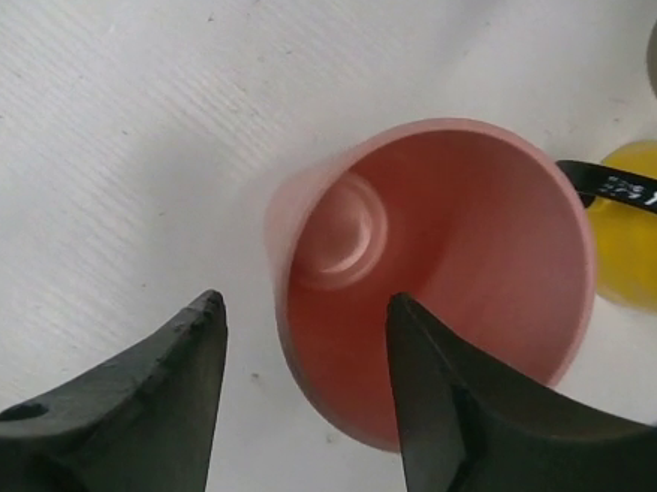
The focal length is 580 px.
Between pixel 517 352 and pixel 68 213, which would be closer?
pixel 517 352

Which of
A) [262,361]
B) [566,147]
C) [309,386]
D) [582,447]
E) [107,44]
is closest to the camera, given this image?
[582,447]

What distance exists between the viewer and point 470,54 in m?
0.274

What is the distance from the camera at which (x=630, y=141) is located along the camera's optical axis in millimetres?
301

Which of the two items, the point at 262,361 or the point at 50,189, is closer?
the point at 50,189

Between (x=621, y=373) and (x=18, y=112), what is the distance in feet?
1.065

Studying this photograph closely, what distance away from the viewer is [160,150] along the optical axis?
0.248 metres

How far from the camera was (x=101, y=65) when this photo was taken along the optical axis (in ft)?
0.779

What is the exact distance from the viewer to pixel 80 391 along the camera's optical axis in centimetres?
8.4

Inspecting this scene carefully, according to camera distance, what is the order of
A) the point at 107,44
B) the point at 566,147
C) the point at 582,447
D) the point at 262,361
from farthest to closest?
the point at 566,147 > the point at 262,361 > the point at 107,44 > the point at 582,447

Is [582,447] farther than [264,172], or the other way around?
[264,172]

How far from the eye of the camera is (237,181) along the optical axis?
0.258 metres

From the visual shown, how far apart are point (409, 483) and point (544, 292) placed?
8.0 cm

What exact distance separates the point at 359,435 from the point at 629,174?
0.166 meters

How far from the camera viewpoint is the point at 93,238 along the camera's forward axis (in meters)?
0.247

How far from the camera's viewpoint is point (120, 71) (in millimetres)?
240

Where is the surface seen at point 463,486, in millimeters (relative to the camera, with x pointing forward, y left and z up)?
(79, -18, -32)

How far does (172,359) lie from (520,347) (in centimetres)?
11.5

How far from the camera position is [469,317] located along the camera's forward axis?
203 millimetres

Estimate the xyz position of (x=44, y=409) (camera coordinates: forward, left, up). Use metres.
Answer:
(0.075, 0.037, -0.021)

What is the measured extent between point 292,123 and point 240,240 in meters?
0.057

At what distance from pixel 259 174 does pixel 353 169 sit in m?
0.043

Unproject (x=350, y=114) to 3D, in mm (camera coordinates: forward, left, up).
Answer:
(265, -10, 60)
